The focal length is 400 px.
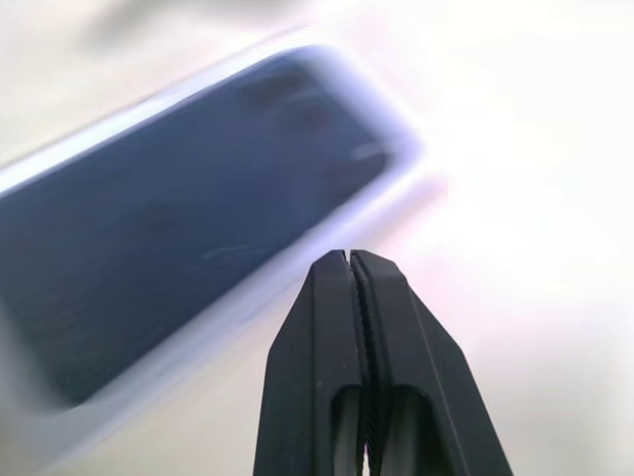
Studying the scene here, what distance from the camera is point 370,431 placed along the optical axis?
2.54 inches

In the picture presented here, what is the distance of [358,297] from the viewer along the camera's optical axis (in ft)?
0.25

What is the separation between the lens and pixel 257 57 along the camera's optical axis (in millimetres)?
143

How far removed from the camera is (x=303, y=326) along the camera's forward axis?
6.7cm

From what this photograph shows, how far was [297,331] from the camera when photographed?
0.07 m

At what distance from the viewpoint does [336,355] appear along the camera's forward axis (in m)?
0.06

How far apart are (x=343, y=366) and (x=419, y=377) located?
0.01m

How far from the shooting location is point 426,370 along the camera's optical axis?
6.2 cm

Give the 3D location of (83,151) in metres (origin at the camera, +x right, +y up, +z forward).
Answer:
(-0.070, 0.026, 0.118)

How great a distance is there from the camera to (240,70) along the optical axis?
0.14 meters

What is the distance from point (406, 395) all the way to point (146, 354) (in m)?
0.06

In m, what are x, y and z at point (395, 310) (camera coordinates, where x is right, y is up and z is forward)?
(0.014, -0.013, 0.070)

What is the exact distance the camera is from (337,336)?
0.07 metres

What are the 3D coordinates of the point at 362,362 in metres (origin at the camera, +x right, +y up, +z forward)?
(0.007, -0.020, 0.065)
